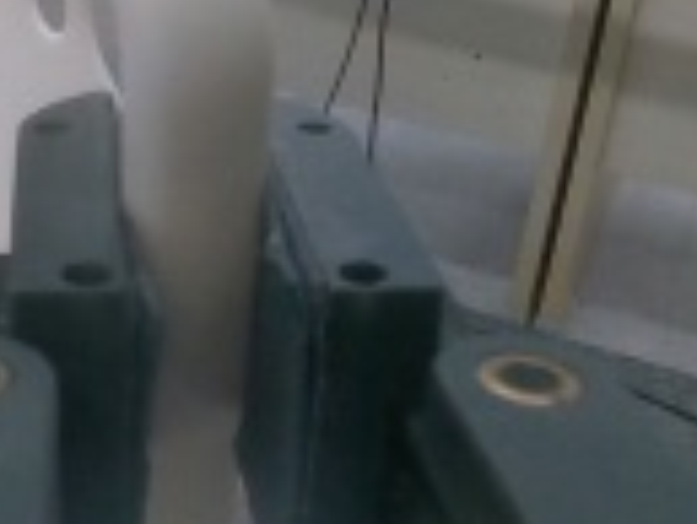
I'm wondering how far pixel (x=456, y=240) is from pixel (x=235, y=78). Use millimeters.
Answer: 1541 millimeters
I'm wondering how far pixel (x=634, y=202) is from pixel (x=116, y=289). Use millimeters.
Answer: 1590 millimeters
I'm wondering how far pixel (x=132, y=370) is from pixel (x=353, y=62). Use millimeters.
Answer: 1439 millimeters
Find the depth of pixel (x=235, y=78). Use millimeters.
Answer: 85 millimeters
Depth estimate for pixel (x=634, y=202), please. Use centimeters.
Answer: 162.2 centimeters
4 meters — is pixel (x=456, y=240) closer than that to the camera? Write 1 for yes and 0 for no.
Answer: 1
